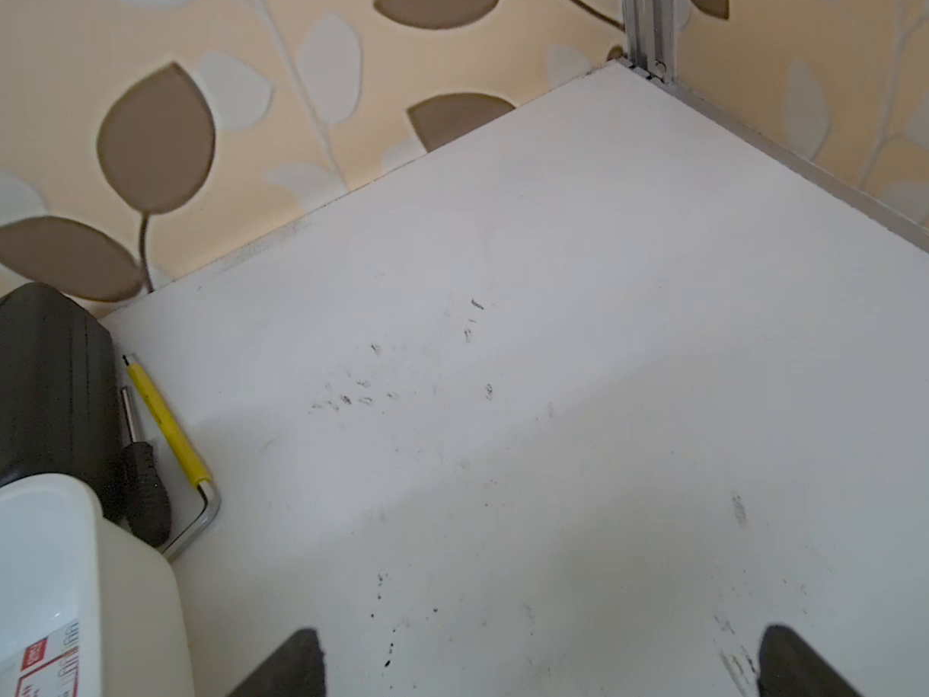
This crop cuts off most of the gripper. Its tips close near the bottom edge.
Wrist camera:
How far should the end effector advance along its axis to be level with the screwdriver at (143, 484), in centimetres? ~17.1 centimetres
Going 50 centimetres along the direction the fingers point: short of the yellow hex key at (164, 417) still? No
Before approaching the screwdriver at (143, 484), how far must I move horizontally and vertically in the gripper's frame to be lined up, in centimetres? Left 22.8 centimetres / down 9.9 centimetres
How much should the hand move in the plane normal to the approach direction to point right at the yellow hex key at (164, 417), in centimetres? Left 24.5 centimetres / down 8.6 centimetres
